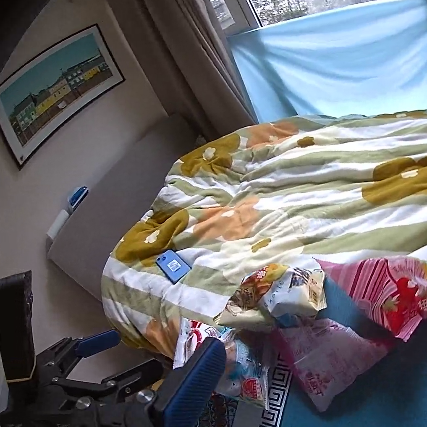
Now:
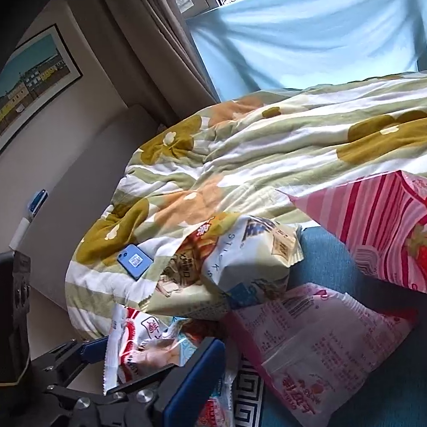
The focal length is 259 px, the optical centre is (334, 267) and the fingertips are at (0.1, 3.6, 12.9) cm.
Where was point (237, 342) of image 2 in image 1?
[278, 348]
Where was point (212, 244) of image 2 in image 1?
[267, 285]
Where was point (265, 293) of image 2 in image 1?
[301, 321]
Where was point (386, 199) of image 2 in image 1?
[377, 277]
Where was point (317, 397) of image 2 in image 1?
[325, 385]
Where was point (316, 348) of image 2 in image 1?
[328, 357]
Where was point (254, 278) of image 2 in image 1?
[295, 312]
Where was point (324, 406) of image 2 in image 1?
[329, 391]
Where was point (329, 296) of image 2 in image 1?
[339, 328]
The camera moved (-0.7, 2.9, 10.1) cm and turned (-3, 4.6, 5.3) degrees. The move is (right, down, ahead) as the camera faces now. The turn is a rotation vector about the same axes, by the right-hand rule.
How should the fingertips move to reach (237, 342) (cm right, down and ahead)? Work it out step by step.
In image 1: (278, 348)
Lens distortion: too large to triangulate
Depth by eye ~ 16.4 cm
Right of the camera ~ -6.7 cm
Down from the camera ~ 5.2 cm
From the fingertips = (right, down, depth) - fingertips = (-6.7, 5.2, 16.4) - (0.1, 3.6, 12.9) = (-6.8, 1.6, 3.5) cm
Would the fingertips close on that exact spot? no
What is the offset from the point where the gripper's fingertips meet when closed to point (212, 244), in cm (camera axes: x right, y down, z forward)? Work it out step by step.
In image 1: (267, 285)
Lens distortion: too large to triangulate
Depth by eye ~ 16.1 cm
Right of the camera ~ -8.3 cm
Down from the camera ~ -1.6 cm
From the fingertips = (right, down, depth) - fingertips = (-8.3, -1.6, 16.1) - (0.1, 3.6, 12.9) = (-8.4, -5.2, 3.2) cm
Would the fingertips close on that exact spot? no
